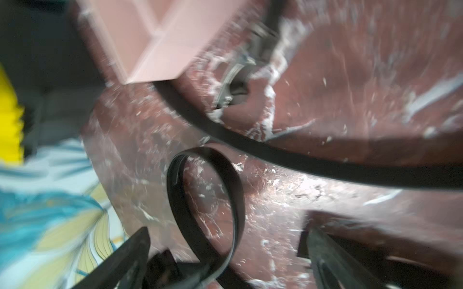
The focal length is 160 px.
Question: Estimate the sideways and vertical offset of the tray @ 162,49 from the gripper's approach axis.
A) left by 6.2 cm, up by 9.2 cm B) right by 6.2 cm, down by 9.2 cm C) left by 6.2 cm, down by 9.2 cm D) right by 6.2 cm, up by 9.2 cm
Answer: A)

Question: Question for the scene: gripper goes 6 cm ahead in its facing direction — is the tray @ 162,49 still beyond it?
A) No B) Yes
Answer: B)

